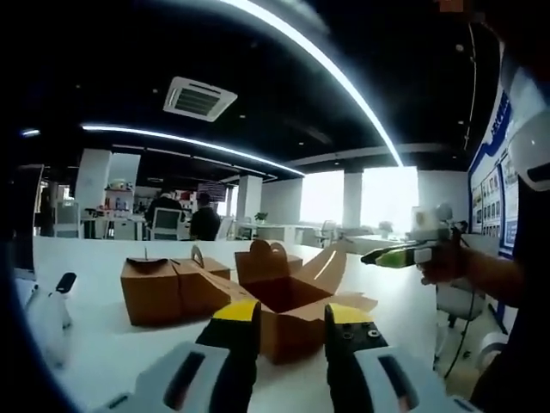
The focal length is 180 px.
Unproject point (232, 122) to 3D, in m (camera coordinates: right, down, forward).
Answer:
(-1.052, -1.834, 2.927)

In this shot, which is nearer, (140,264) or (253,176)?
(140,264)

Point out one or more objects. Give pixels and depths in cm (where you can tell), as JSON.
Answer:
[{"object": "white table", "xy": [103, 344]}, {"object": "open brown paper box", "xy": [292, 297], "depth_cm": 29.0}]

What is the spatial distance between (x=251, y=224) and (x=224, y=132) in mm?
2359

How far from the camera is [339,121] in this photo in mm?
2832

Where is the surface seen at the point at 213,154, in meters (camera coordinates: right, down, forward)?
(-2.110, -1.860, 4.552)

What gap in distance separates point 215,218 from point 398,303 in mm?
2409

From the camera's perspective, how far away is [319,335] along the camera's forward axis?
21.4 cm

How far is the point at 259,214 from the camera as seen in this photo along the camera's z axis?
4688 millimetres

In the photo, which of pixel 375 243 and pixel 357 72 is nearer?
pixel 357 72

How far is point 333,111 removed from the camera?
2538 mm

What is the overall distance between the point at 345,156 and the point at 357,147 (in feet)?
1.278

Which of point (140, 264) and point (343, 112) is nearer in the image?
point (140, 264)

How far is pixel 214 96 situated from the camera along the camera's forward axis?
1.815 metres

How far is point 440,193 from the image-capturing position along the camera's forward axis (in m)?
3.186

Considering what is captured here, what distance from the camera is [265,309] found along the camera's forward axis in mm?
175

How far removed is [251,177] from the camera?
5.815 meters

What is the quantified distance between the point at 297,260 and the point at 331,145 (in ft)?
13.187
